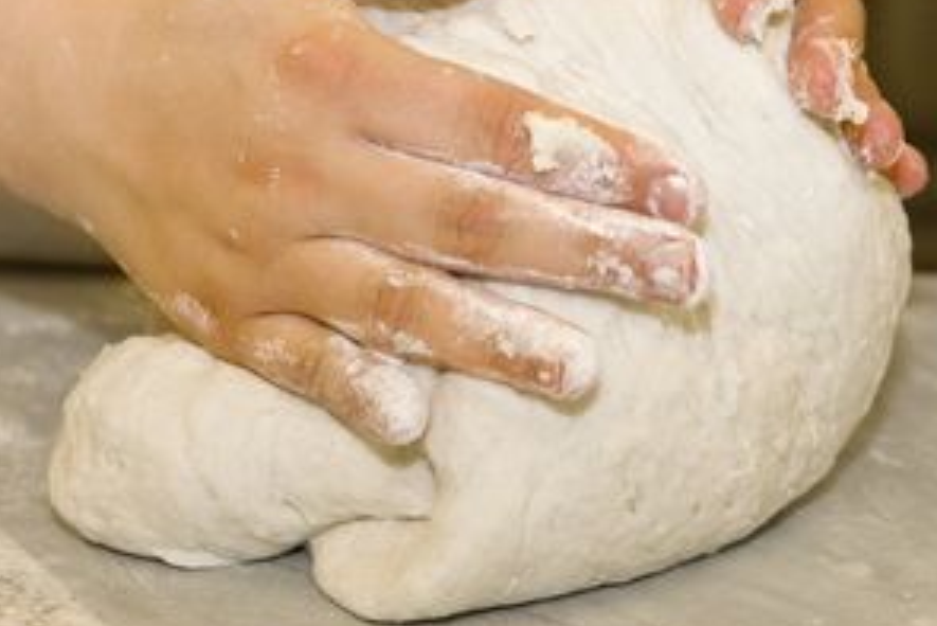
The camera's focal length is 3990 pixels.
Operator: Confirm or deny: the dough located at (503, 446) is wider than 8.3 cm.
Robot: Yes.
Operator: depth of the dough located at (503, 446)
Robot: 101.3 cm.
